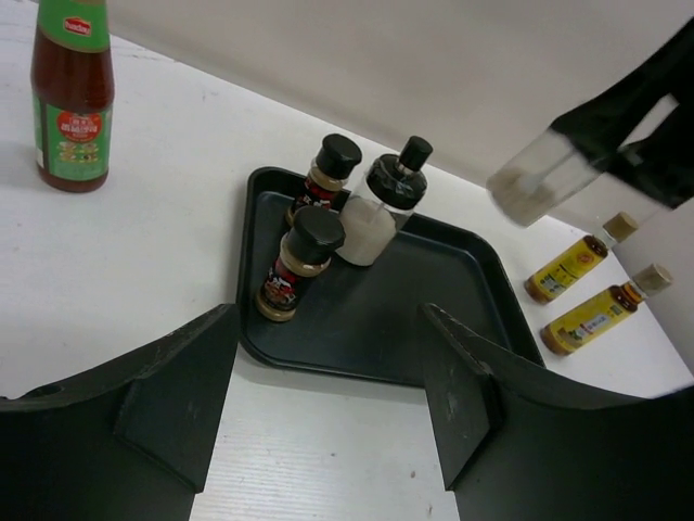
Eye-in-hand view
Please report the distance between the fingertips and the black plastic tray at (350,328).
25.5cm.
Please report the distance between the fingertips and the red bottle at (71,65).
26.8cm.
